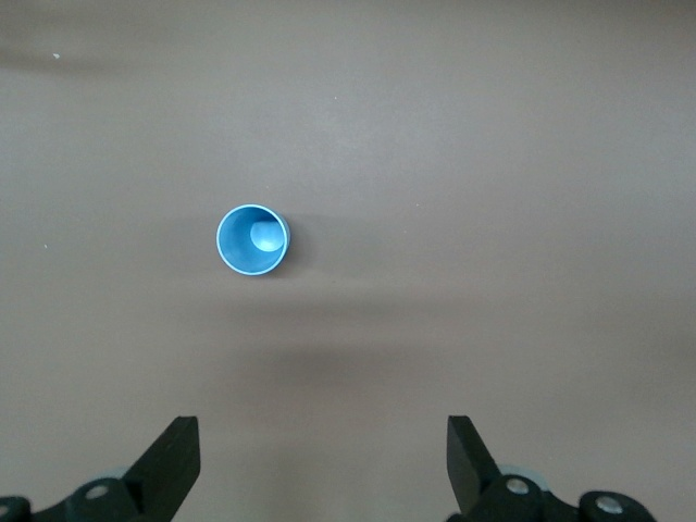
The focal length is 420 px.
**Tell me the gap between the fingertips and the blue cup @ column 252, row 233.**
17.2 in.

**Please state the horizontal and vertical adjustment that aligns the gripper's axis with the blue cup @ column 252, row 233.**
Left: 4.9 in, up: 2.8 in.

